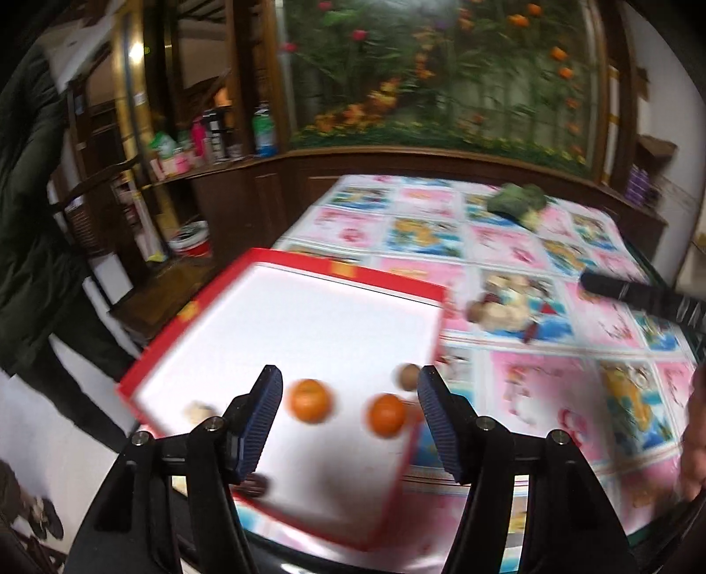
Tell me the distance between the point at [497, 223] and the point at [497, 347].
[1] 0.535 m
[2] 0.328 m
2
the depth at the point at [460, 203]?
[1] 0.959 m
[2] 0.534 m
2
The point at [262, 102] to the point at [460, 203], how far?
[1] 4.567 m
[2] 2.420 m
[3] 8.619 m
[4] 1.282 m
4
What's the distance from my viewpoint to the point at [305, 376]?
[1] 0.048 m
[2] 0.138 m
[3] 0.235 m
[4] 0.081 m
3
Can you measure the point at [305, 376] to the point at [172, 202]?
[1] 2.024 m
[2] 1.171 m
1
